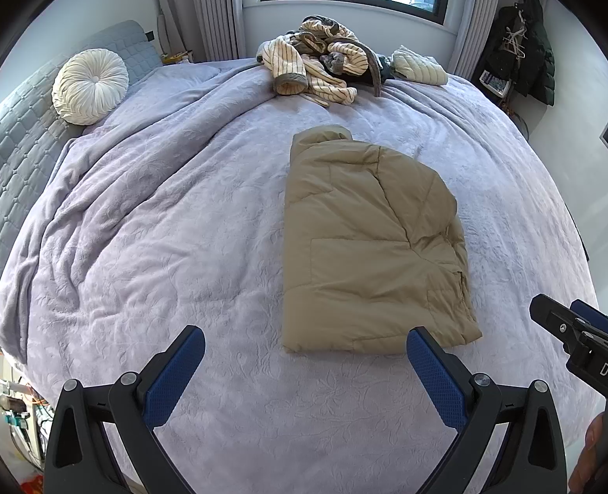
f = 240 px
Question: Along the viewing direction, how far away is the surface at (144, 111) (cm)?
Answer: Around 62.1 cm.

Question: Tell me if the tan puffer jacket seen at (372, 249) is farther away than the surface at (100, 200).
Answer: No

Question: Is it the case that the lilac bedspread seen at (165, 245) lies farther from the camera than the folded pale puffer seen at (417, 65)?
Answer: No

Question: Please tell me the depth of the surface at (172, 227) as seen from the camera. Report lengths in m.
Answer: The depth is 0.459 m.

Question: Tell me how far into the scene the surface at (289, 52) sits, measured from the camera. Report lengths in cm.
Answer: 69.0 cm or so.

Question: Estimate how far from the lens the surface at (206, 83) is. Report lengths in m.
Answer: Around 0.771 m.

